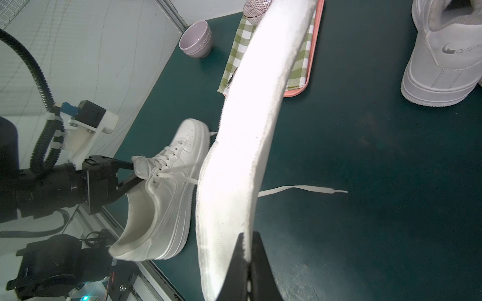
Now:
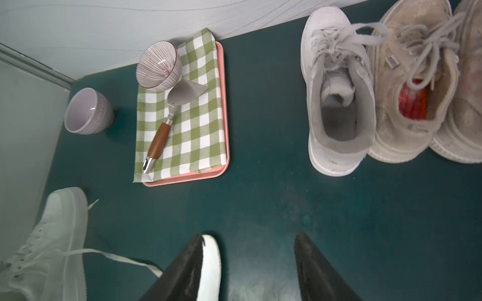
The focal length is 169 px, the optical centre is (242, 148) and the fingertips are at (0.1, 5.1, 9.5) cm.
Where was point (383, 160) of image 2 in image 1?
out of view
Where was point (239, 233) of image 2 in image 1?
[300, 146]
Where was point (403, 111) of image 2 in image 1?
out of view
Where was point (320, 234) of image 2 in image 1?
[394, 159]
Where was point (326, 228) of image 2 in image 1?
[404, 156]
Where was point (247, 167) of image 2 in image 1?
[324, 93]
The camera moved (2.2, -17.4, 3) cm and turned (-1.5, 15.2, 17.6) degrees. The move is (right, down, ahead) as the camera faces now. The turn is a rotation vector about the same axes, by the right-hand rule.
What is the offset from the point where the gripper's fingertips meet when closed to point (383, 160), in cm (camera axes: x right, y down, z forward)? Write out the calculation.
Same point in image 1: out of view, so can't triangulate
Depth by eye ~ 25.1 cm
Right of the camera = (x - centre x) * depth / focal length = (383 - 242) * 25.1 / 169 = 20.9 cm
Down from the camera = (y - centre y) * depth / focal length = (160 - 148) * 25.1 / 169 = 1.8 cm
From the fingertips = (right, down, depth) - fingertips = (20.9, 1.8, 25.1) - (0.1, 5.1, 9.5) = (20.8, -3.3, 15.6) cm
Would the fingertips close on that exact spot? no
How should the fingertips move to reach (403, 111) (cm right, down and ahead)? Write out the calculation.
Same point in image 1: out of view, so can't triangulate
Depth by eye ~ 21.1 cm
Right of the camera ~ 20.1 cm
Down from the camera ~ -4.2 cm
From the fingertips = (right, down, depth) - fingertips = (20.1, -4.2, 21.1) - (0.1, 5.1, 9.5) = (20.0, -9.3, 11.6) cm
Would the fingertips close on that exact spot? no
